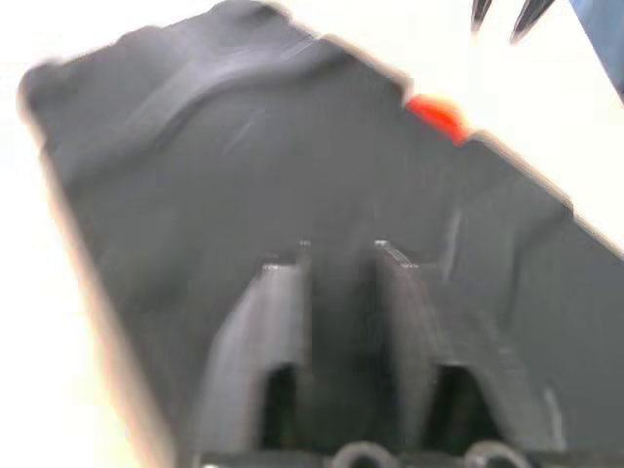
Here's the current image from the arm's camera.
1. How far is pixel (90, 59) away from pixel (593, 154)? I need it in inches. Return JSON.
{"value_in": 9.8}
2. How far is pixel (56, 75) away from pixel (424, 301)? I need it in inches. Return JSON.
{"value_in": 7.0}
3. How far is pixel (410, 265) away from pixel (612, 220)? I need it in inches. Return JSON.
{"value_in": 5.7}
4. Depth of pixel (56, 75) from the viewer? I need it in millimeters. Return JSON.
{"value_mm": 163}
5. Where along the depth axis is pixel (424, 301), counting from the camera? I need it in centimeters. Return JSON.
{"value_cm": 6.9}
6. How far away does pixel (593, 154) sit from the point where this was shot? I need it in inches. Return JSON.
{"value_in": 7.8}
